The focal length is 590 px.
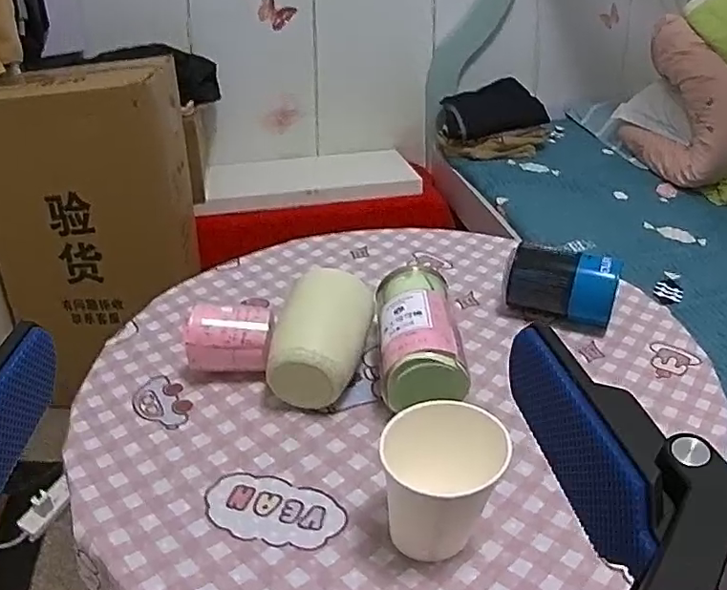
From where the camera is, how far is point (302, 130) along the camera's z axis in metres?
1.906

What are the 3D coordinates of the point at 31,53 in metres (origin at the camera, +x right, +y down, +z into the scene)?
(-0.963, -0.669, 1.395)

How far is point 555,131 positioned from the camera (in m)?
1.970

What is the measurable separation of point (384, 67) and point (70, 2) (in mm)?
1058

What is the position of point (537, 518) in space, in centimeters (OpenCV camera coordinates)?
(12.2, 16.0, 37.7)

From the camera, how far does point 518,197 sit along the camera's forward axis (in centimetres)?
153.3

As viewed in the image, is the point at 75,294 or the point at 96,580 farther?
the point at 75,294

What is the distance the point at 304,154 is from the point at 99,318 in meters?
0.950

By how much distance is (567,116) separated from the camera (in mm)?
2068

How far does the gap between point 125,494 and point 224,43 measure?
1639 mm

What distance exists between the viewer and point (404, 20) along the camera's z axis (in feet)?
5.834

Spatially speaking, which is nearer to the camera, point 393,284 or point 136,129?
point 393,284

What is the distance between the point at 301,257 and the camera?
69.9cm

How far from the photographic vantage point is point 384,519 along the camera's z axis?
38.4 centimetres

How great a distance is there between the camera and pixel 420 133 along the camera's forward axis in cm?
200.0

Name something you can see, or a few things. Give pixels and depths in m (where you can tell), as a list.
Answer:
- white paper cup [442,490]
- black-and-blue cup [562,286]: 0.541 m
- green-and-pink tin [418,347]: 0.444 m
- cardboard box [82,208]: 1.155 m
- pale green cup [318,351]: 0.447 m
- bunk bed [713,237]: 1.285 m

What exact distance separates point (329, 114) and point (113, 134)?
0.956 m

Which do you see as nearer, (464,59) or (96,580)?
(96,580)
